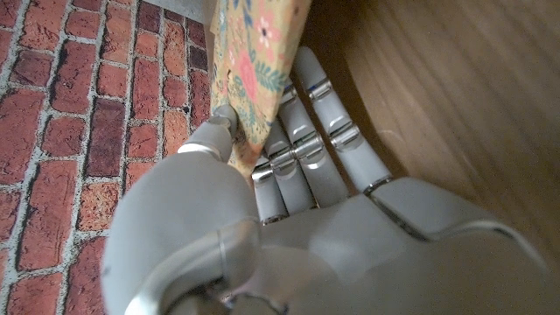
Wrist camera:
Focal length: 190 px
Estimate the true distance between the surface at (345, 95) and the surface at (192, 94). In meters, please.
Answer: Roughly 0.517 meters in a straight line.
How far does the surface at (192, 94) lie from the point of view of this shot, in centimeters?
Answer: The camera is 56.7 centimeters from the surface at (192, 94).
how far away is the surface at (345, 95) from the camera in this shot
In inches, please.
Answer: Close to 6.6 inches.
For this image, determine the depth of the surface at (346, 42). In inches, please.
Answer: The camera is 6.5 inches from the surface at (346, 42).
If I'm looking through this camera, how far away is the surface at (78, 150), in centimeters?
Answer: Roughly 39.7 centimeters.
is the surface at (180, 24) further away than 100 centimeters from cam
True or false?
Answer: false
